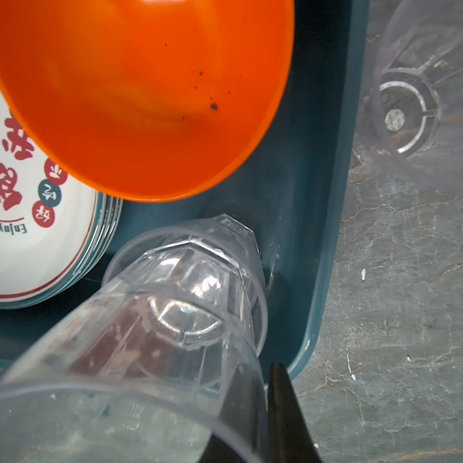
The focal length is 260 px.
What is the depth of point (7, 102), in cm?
10.0
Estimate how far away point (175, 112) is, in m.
0.136
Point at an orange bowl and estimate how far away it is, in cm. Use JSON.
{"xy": [135, 91], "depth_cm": 12.6}
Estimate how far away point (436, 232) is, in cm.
19.9
